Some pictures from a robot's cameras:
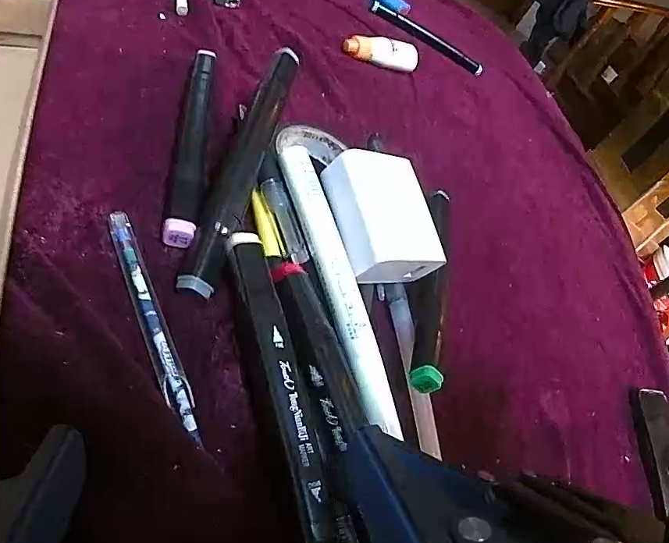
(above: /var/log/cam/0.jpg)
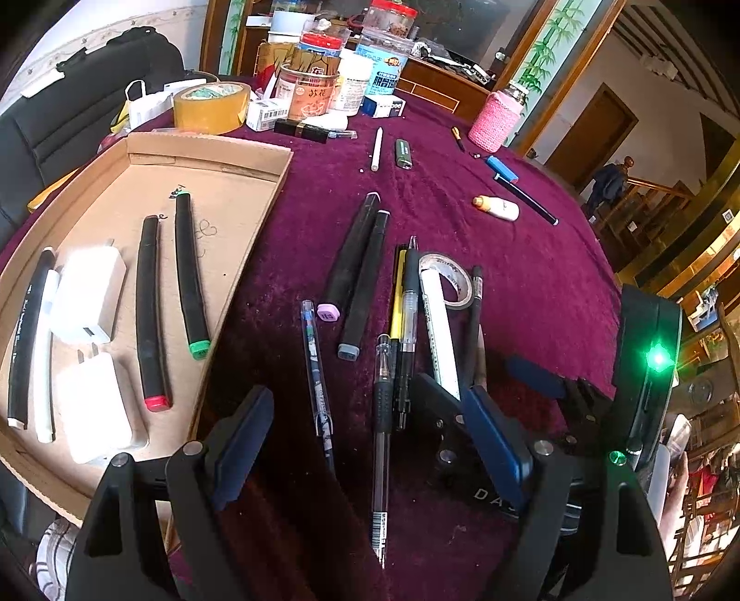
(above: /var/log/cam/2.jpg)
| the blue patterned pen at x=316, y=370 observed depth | 16.4 centimeters |
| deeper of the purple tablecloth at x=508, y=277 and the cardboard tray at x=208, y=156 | the purple tablecloth |
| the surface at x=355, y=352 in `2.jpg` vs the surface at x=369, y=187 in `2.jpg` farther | the surface at x=369, y=187 in `2.jpg` |
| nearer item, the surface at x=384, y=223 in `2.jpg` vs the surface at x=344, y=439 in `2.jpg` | the surface at x=344, y=439 in `2.jpg` |
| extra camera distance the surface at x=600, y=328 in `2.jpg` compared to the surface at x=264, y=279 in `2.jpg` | 12.9 centimeters |
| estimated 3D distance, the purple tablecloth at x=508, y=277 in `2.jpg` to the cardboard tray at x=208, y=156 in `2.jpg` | 34.1 centimeters |
